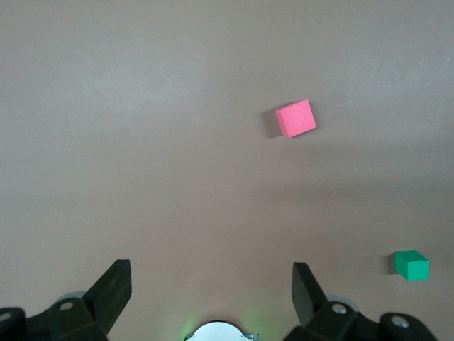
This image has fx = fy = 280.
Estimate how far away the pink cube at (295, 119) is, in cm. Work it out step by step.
Actual span ≈ 6.1 cm
Edge pixels: (291, 104), (300, 133)
Span in the image = sqrt((300 - 291)^2 + (133 - 104)^2) = 30 px
Depth = focal length * actual span / span in the image = 280 * 6.1 / 30 = 56.9 cm
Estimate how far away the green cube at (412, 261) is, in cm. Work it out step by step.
Actual span ≈ 7.2 cm
Edge pixels: (412, 250), (412, 280)
Span in the image = 280 - 250 = 30 px
Depth = focal length * actual span / span in the image = 280 * 7.2 / 30 = 67.2 cm
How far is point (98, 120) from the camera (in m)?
0.608
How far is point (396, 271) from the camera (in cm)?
68.4
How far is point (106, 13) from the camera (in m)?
0.562
